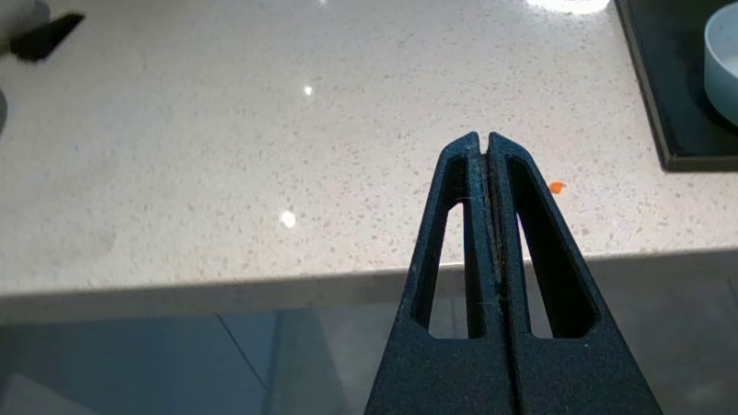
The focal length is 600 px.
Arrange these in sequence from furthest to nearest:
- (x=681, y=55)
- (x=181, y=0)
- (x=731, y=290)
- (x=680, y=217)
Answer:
(x=731, y=290) > (x=181, y=0) > (x=681, y=55) > (x=680, y=217)

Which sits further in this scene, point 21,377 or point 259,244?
point 21,377

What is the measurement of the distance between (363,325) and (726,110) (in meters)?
0.934

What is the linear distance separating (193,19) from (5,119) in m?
0.176

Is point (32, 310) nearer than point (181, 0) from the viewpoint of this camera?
Yes

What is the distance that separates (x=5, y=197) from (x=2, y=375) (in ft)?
0.437

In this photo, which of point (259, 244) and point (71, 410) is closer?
point (259, 244)

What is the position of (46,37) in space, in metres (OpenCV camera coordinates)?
(-0.290, -0.155, 0.568)

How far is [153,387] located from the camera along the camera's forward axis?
669mm

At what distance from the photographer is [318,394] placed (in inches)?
45.50

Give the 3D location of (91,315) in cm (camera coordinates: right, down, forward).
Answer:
(-18.0, 7.0, 41.5)

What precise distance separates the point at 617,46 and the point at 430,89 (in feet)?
0.536

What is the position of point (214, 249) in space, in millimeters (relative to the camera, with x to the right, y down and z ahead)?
(-97, 27, 397)

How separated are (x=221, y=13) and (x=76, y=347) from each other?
327 millimetres

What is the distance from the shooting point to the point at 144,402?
652 mm

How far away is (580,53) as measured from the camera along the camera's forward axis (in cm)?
47.5

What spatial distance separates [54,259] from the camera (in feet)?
1.345

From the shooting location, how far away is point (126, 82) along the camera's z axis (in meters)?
0.524

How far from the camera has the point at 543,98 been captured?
17.60 inches

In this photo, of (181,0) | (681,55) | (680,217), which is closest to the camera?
(680,217)

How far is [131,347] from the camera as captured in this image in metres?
0.634

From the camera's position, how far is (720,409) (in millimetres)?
1034

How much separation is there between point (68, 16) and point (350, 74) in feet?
0.969
